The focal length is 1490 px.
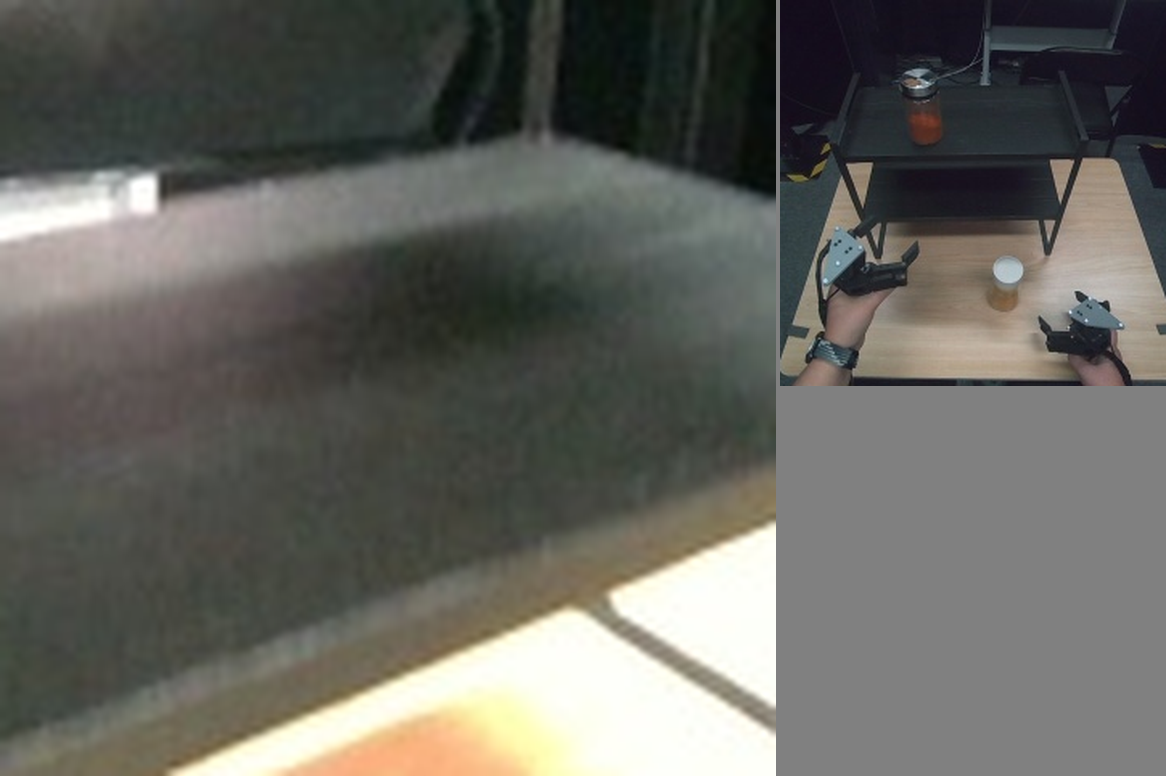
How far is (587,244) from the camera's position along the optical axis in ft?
1.230

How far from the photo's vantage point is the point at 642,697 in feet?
1.345

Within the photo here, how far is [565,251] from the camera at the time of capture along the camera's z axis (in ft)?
1.216

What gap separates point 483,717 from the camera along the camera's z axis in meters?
0.395

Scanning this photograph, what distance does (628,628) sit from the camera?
0.434 metres
